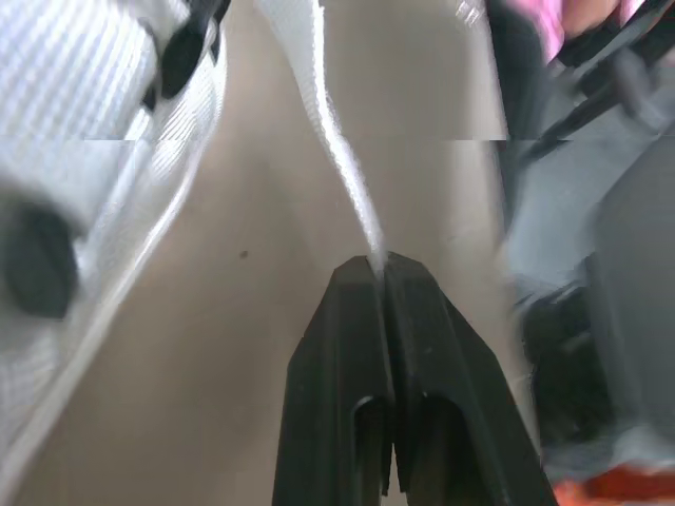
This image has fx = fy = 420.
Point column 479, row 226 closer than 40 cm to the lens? yep
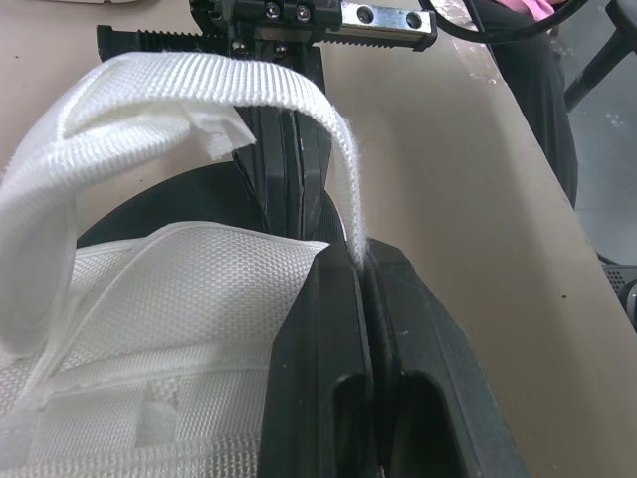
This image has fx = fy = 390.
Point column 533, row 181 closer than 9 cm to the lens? nope
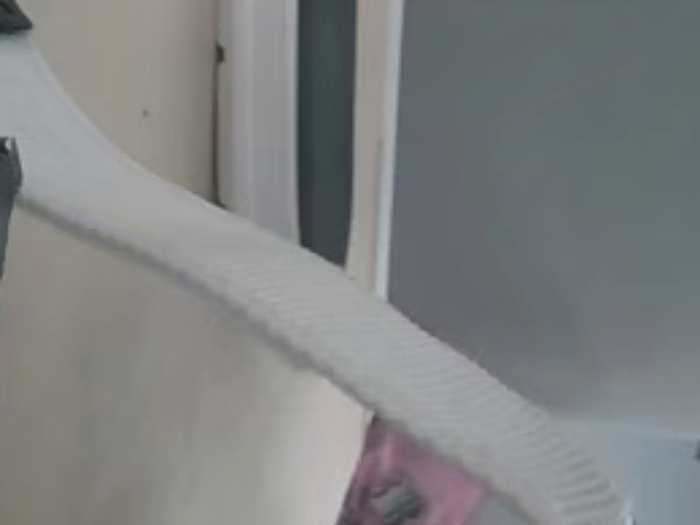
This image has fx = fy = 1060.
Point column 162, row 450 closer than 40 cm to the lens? yep
